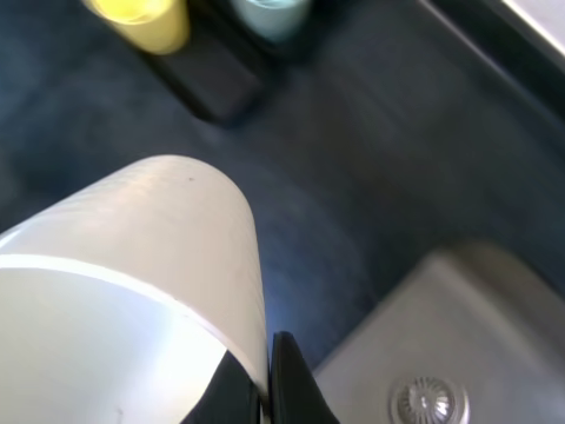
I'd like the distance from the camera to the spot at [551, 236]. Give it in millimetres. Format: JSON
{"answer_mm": 399}
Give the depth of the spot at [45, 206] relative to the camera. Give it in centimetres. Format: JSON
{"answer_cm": 39.4}
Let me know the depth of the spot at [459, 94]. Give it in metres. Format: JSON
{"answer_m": 0.402}
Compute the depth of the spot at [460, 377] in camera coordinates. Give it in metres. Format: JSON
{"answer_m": 0.396}
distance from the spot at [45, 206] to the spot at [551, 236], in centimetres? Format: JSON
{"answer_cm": 52.2}
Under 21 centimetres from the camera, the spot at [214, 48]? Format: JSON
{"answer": false}
